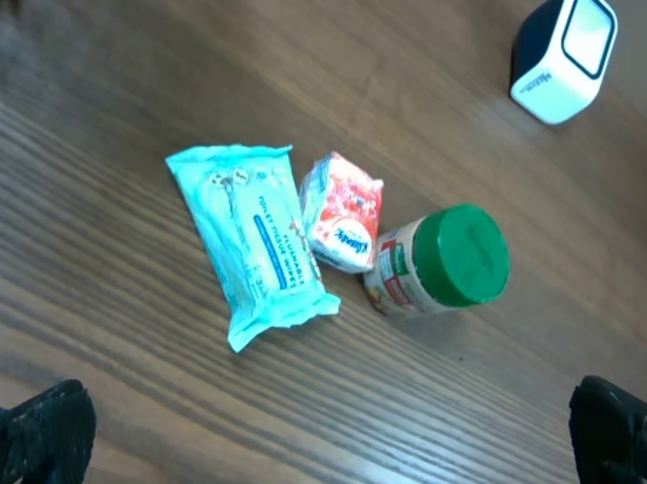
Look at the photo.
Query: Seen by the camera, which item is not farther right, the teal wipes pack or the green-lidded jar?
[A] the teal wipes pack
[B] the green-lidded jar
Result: A
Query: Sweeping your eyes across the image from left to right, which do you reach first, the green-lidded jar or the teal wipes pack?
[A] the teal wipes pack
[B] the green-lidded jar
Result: A
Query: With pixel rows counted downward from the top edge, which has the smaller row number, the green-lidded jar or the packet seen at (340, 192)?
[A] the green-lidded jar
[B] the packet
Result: B
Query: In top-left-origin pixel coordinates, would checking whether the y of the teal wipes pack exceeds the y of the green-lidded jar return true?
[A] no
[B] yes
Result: A
